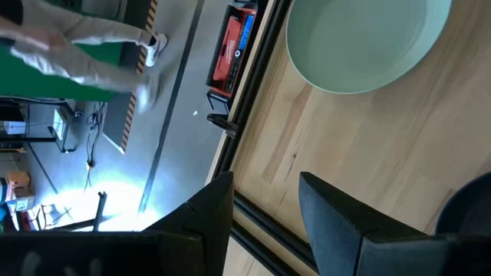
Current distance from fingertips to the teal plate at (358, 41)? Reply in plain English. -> The teal plate lies roughly 0.322 m from the fingertips.
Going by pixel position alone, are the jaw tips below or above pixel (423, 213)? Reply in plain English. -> In the photo, the jaw tips are above pixel (423, 213).
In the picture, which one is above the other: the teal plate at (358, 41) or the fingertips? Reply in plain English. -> The teal plate at (358, 41) appears above the fingertips in the picture.
